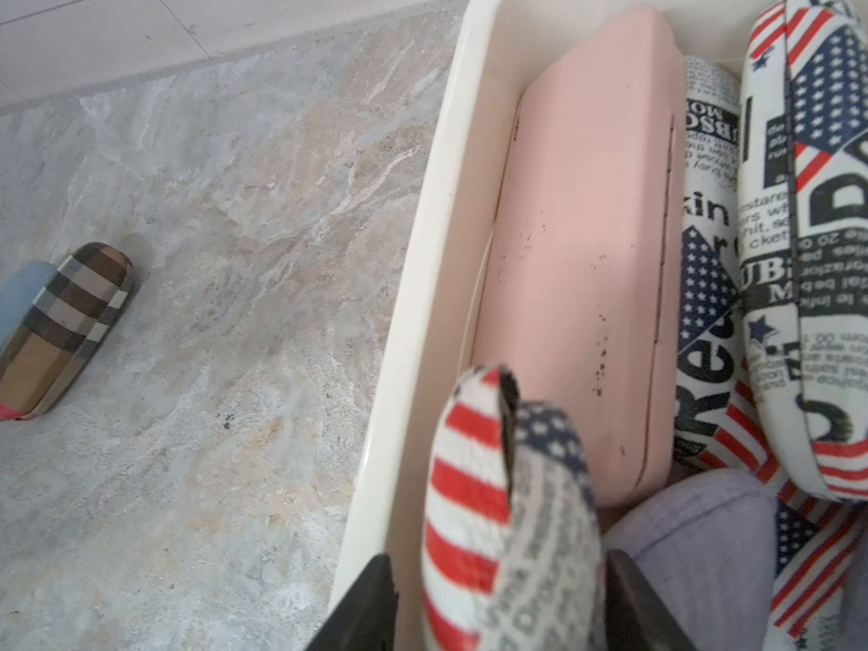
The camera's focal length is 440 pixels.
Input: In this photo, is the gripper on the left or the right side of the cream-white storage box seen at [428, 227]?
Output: right
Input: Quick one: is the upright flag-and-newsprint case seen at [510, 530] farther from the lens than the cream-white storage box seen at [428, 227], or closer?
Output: closer
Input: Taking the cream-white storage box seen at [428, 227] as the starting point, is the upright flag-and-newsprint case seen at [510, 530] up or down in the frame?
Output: down
